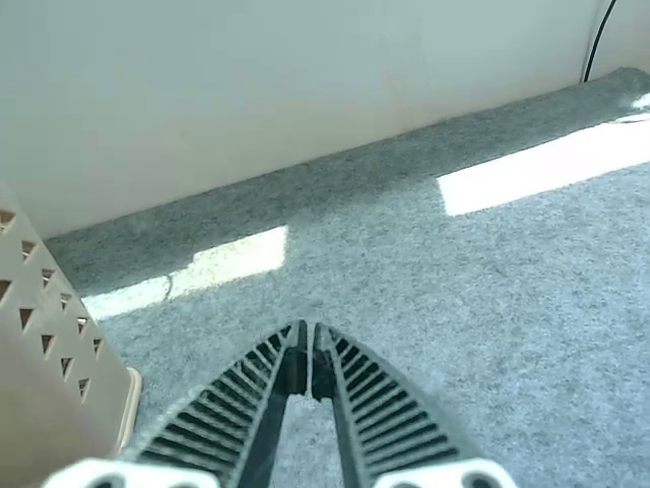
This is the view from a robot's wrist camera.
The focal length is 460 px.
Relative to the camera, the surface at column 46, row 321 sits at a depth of 20 centimetres.
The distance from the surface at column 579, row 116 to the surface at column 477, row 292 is 27 centimetres.
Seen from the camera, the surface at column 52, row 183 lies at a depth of 41 centimetres.
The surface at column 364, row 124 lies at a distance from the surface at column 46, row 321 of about 35 centimetres.
